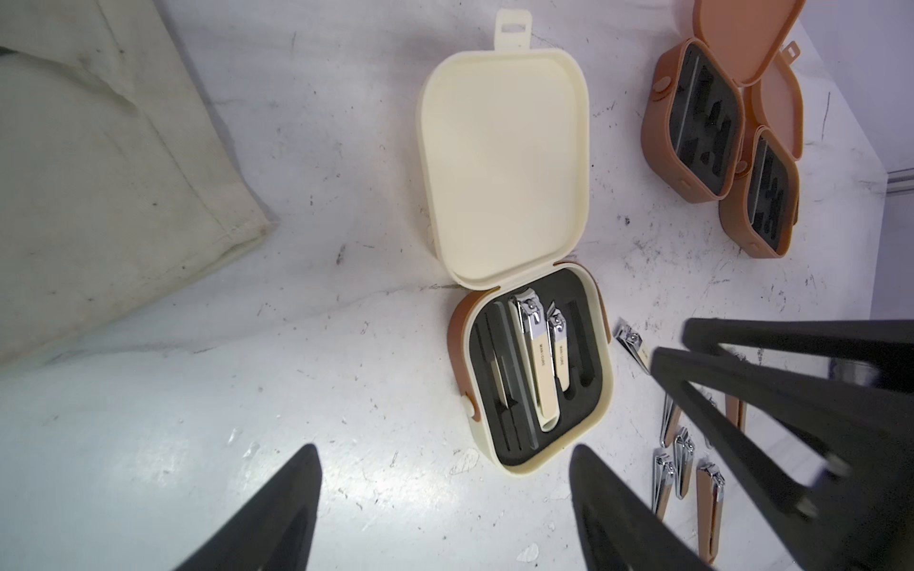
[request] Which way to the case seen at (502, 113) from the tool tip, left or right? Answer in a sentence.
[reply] With respect to the fingers, the case seen at (502, 113) is located on the right.
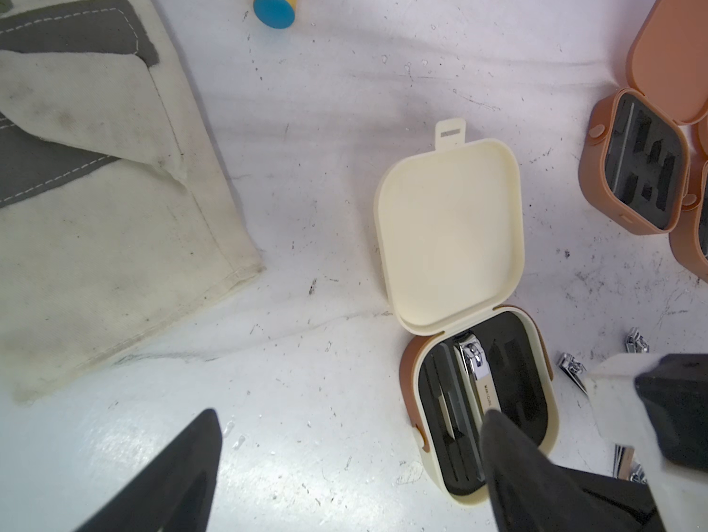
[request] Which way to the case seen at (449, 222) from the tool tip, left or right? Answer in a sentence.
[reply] With respect to the fingers, the case seen at (449, 222) is located on the right.
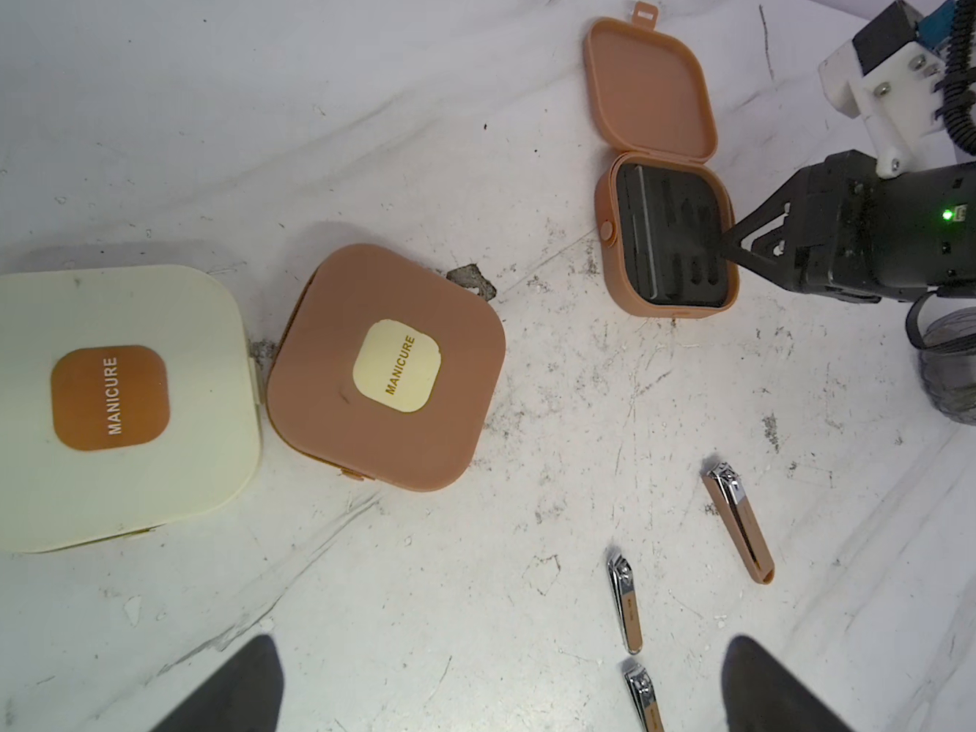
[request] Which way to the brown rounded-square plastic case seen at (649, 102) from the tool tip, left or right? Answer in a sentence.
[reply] With respect to the fingers, the brown rounded-square plastic case seen at (649, 102) is located on the right.
